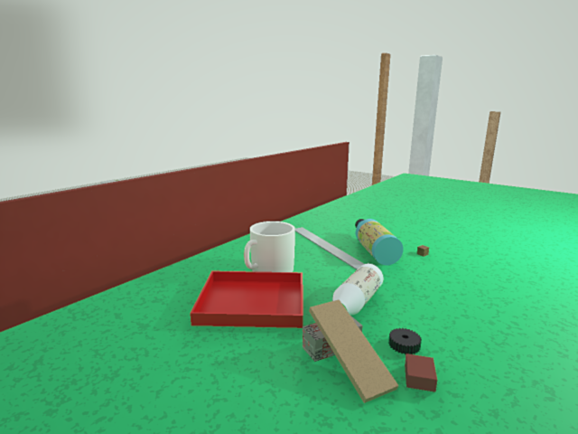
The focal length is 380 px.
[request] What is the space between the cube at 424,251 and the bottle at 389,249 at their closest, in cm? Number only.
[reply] 5.8
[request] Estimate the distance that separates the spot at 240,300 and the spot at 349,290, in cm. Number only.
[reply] 18.8
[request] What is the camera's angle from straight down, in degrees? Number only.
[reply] 73
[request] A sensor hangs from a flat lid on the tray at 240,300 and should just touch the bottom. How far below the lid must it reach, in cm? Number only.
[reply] 1.9
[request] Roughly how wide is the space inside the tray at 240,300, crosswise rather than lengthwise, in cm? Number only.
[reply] 14.2
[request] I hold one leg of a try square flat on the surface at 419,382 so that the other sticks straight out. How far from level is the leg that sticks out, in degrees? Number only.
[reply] 0
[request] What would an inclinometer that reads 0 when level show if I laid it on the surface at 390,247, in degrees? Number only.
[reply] 90
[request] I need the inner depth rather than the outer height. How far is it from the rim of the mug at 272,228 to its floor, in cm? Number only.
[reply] 8.1
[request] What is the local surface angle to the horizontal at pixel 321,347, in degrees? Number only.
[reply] 90
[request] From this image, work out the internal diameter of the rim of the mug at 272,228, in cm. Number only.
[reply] 8.0
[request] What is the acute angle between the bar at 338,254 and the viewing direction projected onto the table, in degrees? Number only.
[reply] 28
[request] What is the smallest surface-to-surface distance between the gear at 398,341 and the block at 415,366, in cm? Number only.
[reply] 2.3
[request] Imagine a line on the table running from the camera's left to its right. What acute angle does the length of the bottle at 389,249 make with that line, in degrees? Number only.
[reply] 81
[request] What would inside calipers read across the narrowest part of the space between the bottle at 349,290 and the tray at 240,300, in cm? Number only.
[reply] 3.5
